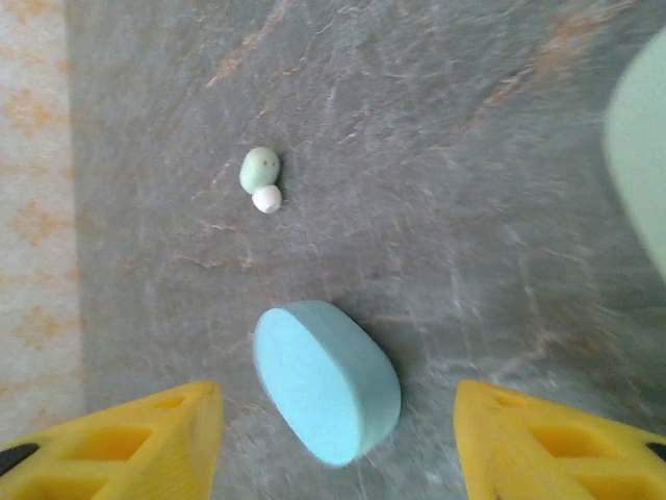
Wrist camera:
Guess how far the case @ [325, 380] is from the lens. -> 126 millimetres
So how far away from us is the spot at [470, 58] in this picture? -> 113 millimetres
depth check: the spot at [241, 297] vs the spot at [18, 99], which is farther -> The spot at [18, 99]
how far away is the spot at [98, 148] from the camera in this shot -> 398 millimetres
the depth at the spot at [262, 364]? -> 153 millimetres
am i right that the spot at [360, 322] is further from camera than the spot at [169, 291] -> No
